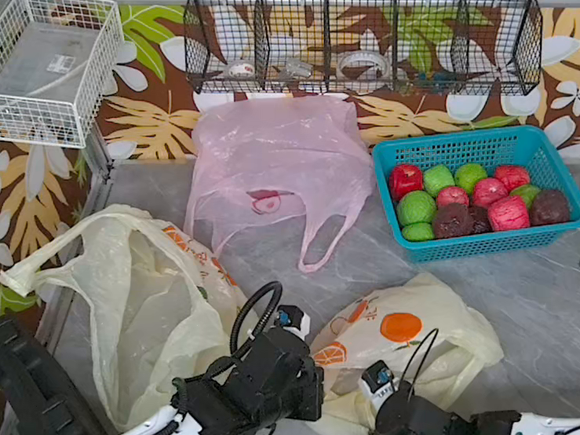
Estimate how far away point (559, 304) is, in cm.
103.0
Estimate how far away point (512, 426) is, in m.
0.60
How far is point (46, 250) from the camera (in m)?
0.80
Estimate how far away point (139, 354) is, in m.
0.94
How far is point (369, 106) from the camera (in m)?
1.16
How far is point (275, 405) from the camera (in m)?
0.69
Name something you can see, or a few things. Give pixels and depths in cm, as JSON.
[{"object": "green apple toy", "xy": [468, 175], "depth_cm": 113.3}, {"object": "red apple", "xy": [403, 177], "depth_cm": 111.2}, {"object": "green bumpy fruit toy", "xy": [438, 178], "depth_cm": 111.9}, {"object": "dark purple fruit toy", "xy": [454, 219], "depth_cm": 99.3}, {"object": "pink plastic bag", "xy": [319, 151], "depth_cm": 109.6}, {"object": "pink red fruit toy", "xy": [451, 194], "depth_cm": 108.9}]
